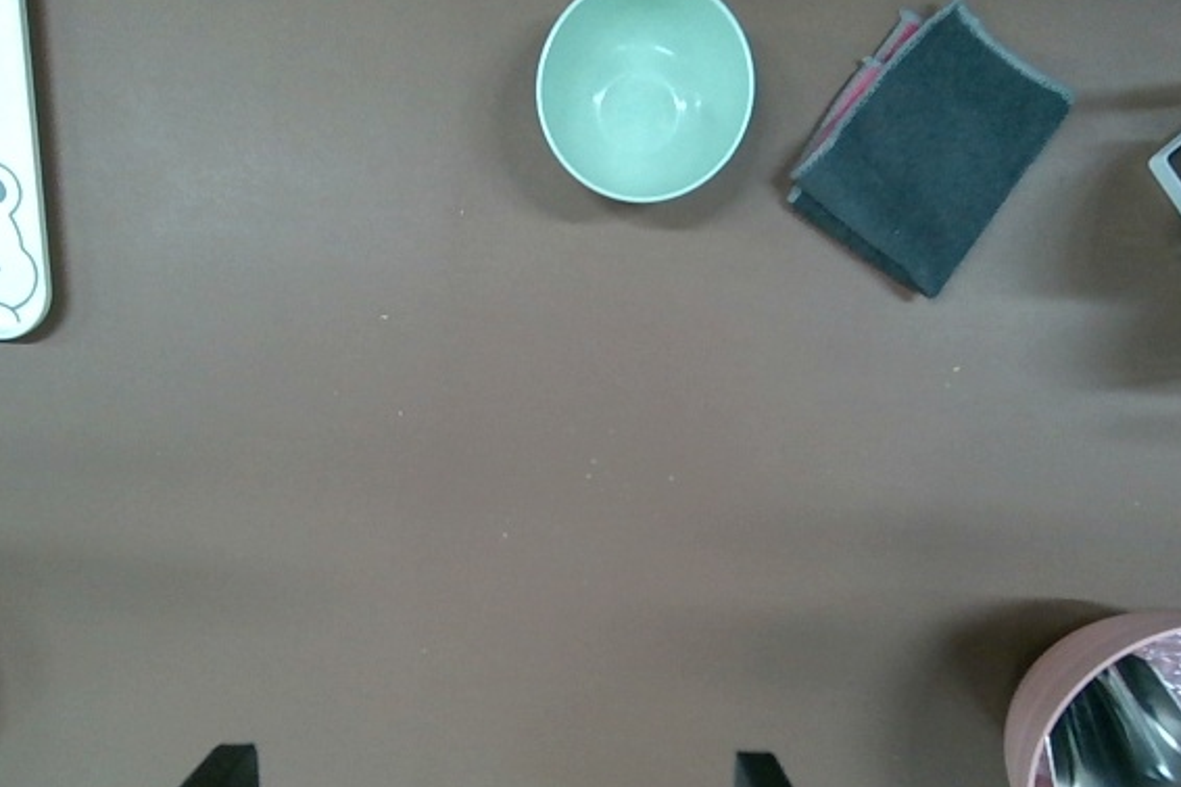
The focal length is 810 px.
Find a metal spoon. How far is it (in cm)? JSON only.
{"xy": [1131, 765], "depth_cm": 50.1}
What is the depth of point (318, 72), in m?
0.498
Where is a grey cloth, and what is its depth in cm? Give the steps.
Location: (923, 159)
Edges: (853, 249), (1000, 47)
Span in the image = √((1000 - 853)² + (249 - 47)²) = 250 px
True span ≈ 14.3 cm
Depth = focal length × true span / span in the image = 810 × 14.3 / 250 = 46.3 cm
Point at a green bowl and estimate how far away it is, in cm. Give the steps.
Location: (645, 74)
Edges: (537, 86), (754, 86)
Span in the image = 754 - 537 = 217 px
True span ≈ 12.5 cm
Depth = focal length × true span / span in the image = 810 × 12.5 / 217 = 46.7 cm
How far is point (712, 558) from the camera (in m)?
0.550
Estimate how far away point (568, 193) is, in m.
0.507
